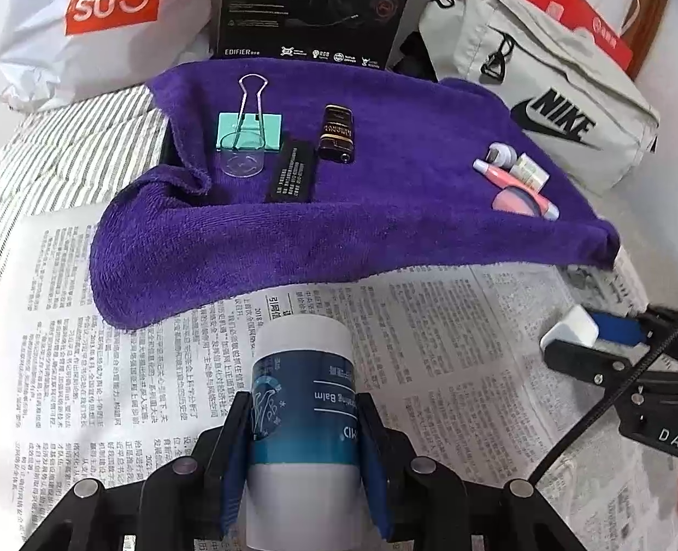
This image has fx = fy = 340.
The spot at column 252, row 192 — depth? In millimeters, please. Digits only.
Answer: 182
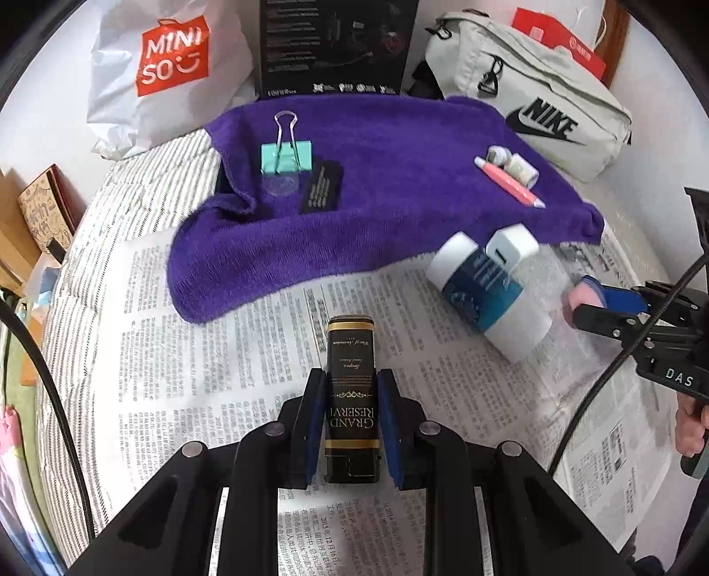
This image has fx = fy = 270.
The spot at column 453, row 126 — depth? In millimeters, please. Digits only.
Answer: 270
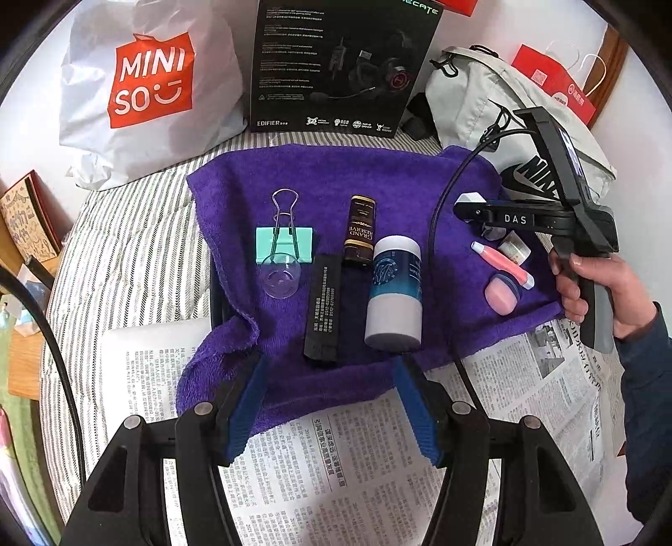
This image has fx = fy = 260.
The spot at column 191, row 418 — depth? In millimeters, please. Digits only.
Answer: 66
